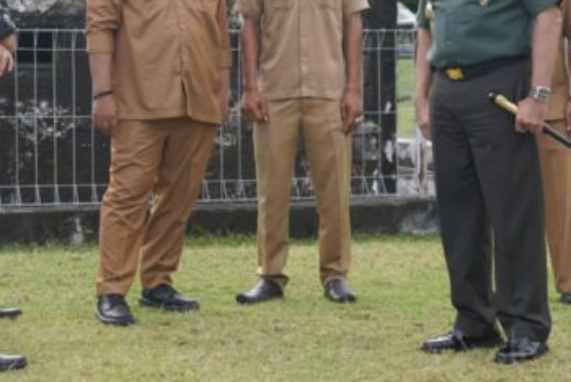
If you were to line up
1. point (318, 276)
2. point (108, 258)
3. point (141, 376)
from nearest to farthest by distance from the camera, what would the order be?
point (141, 376)
point (108, 258)
point (318, 276)

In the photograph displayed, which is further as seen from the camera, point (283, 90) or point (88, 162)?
point (88, 162)

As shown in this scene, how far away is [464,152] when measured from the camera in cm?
526

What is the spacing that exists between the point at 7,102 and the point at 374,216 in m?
2.36

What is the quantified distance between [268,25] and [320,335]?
65.5 inches

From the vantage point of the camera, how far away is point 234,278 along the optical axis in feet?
23.2

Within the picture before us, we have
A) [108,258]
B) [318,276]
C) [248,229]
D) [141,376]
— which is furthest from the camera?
[248,229]

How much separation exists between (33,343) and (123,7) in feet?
5.03

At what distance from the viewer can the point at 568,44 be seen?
21.1 feet

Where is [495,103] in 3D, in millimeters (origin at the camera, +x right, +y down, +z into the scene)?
(751, -313, 5113)

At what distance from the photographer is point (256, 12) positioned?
258 inches

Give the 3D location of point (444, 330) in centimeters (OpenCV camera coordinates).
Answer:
(63, 55, 569)

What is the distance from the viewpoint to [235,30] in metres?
8.79

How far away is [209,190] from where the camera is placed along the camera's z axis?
8906 mm

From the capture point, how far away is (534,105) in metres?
4.98

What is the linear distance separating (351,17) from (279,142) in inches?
26.6

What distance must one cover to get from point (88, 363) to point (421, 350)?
121 cm

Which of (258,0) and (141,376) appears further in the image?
(258,0)

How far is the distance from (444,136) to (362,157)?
4106mm

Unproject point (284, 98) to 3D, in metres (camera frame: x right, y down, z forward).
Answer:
(0.00, -0.42, 6.50)

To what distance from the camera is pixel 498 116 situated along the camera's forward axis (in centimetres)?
512

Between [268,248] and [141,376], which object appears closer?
[141,376]

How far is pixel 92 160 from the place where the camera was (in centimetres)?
891
